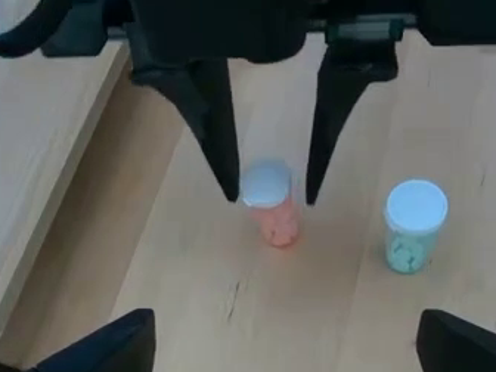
how much left or right till im lined up with the pale green bottle at <412, 226>
Measure in centimeters.
Answer: 6.6 right
Ignoring left-right and up-down, how far ahead of the fingers along the tool axis is the white cap at <266, 182>? Measure in centimeters. Just the number.
Answer: 14.0
how far away is the pale green bottle at <412, 226> from the camera in this shot
Measure in centimeters. Just the number.
Answer: 21.3
